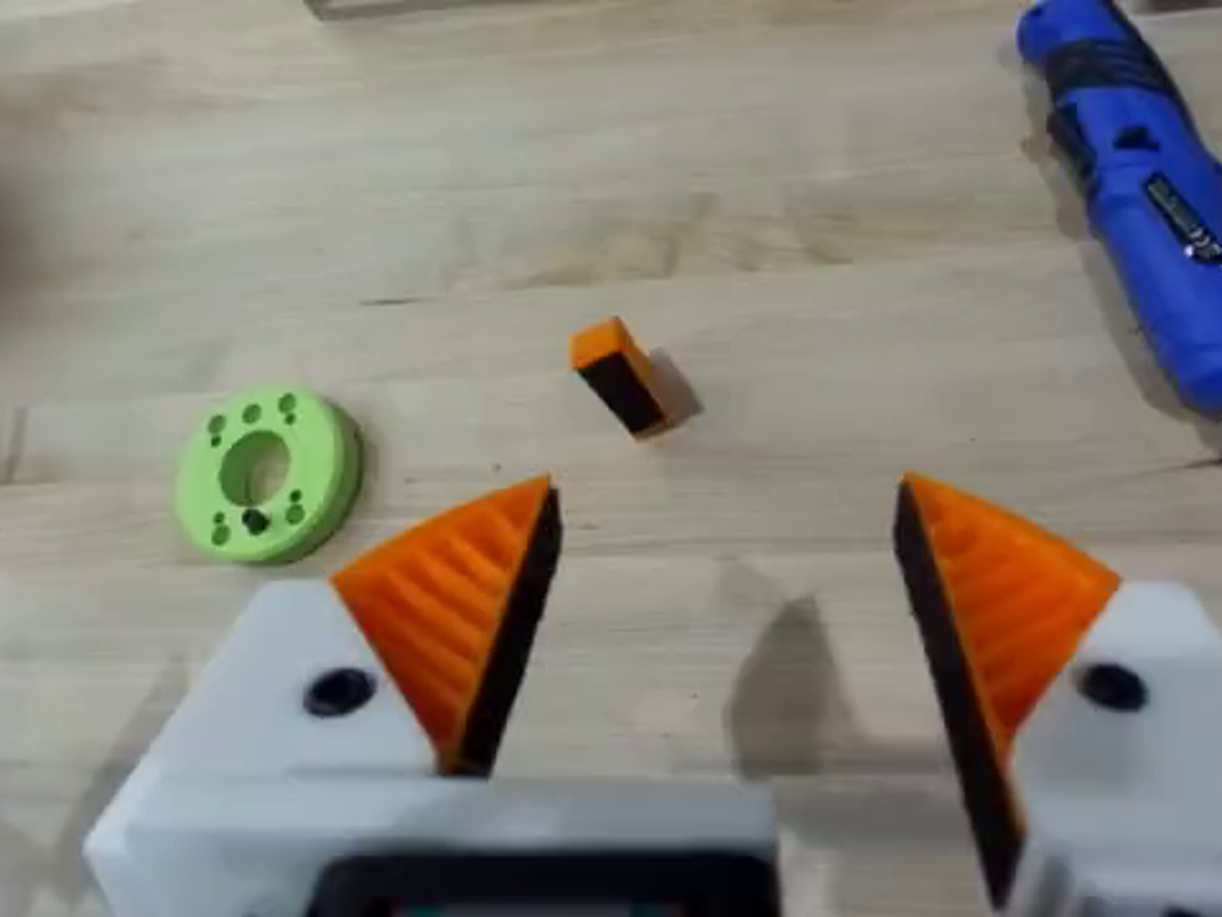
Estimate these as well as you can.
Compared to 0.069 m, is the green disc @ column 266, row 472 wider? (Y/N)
Y
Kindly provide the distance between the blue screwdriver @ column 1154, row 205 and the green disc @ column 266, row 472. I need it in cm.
42.1 cm
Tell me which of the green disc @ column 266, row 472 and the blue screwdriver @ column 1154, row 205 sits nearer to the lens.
the blue screwdriver
